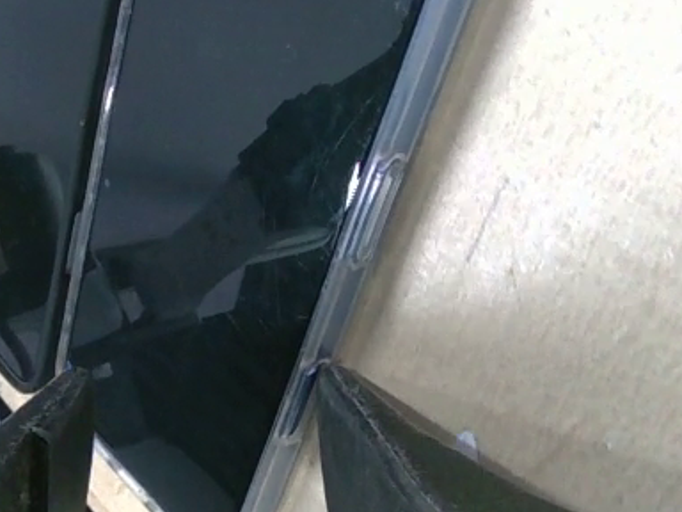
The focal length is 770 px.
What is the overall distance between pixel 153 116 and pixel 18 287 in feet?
0.26

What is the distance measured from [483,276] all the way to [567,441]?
1.14 inches

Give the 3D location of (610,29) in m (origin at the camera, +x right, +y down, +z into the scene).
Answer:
(0.037, -0.031, 0.116)

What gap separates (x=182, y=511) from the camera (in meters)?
0.18

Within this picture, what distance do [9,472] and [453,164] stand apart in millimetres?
84

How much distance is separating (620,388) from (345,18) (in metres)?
0.07

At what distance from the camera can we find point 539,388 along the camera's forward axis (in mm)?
128

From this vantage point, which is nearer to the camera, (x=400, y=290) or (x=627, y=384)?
(x=627, y=384)

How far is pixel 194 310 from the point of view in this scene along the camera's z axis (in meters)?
0.16

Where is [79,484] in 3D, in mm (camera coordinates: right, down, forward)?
(-43, 38, 120)

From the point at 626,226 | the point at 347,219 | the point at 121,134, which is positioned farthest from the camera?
the point at 121,134

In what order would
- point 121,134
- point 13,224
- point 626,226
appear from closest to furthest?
point 626,226 < point 121,134 < point 13,224

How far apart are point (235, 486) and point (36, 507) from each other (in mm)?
75

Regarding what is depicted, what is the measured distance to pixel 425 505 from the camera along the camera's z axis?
84mm

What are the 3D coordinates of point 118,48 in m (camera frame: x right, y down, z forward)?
(-0.050, -0.047, 0.171)

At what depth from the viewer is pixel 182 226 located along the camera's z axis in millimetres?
164

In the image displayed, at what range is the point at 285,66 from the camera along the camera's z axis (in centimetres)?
14.2

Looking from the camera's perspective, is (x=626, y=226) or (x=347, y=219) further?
(x=347, y=219)

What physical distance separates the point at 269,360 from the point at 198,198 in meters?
0.04

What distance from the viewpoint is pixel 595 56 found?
0.12m

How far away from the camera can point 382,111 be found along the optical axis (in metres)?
0.13

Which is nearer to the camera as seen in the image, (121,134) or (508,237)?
(508,237)

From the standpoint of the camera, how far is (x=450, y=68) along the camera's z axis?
13.1cm
